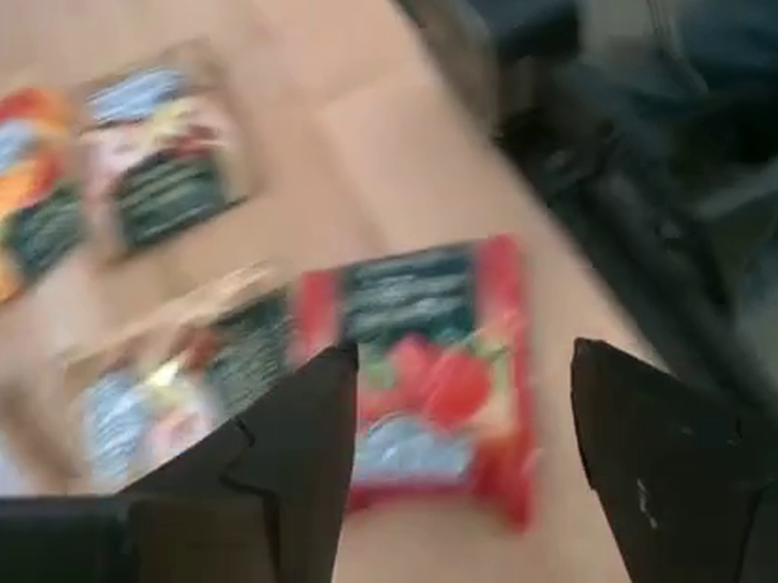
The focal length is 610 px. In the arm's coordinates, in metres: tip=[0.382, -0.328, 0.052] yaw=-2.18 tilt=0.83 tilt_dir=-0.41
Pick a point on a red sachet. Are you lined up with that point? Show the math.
Red sachet: pixel (426, 368)
Where the gripper would land if lowered straight down: (485, 412)
Gap right in the picture: about -0.015 m
Gap up in the picture: about 0.013 m
Picture right, in the arm's axes = (cos(yaw), sin(yaw)) = (cos(-2.18), sin(-2.18)) = (-0.572, -0.820)
Picture up, in the arm's axes = (-sin(yaw), cos(yaw)) = (0.820, -0.572)
Move = gap right * picture right + gap up * picture up = -0.015 * (-0.572, -0.820) + 0.013 * (0.820, -0.572) = (0.019, 0.005) m
New position = tip + move = (0.382, -0.328) + (0.019, 0.005) = (0.401, -0.323) m
Distance to move = sqrt(0.019^2 + 0.005^2) = 0.01965 m
Lined up (within 0.02 m)? 0.01965 < 0.02, so yes
